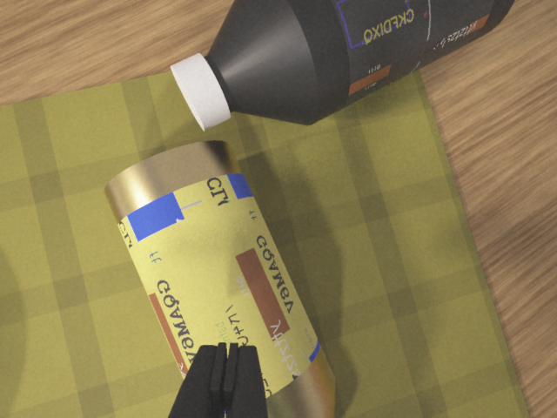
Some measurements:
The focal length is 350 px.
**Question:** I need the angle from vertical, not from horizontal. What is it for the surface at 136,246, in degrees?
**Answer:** 41

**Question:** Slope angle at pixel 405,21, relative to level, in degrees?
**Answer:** 39

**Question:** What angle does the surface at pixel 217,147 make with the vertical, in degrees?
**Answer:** 40

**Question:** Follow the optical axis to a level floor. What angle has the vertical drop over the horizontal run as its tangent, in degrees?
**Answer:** 81

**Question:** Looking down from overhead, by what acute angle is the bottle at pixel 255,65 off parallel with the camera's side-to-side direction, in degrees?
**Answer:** 29

